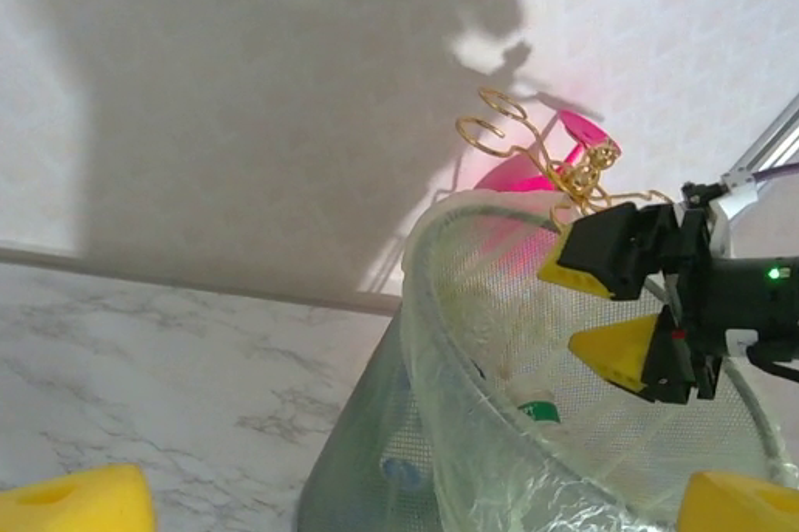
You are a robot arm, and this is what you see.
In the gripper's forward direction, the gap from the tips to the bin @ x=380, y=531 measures 19.7 cm.
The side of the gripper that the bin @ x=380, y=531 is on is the left.
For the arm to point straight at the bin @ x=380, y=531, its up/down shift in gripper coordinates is 23.9 cm down.
